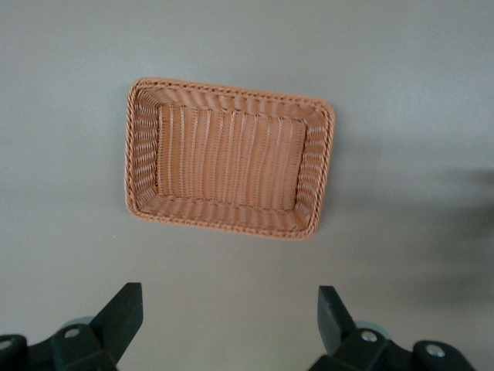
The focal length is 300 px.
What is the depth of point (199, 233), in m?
0.601
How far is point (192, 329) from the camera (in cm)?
64.4
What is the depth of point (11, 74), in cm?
54.9
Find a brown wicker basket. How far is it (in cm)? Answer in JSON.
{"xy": [230, 158], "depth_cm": 56.6}
